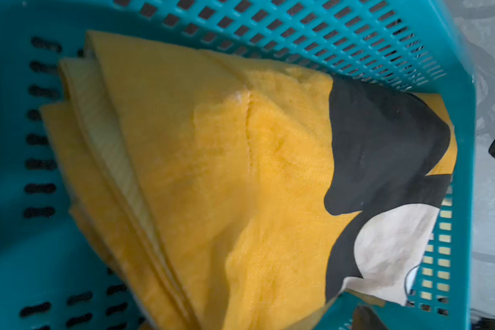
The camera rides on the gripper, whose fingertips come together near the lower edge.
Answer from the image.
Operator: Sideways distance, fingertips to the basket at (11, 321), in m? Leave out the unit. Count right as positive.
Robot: -0.096
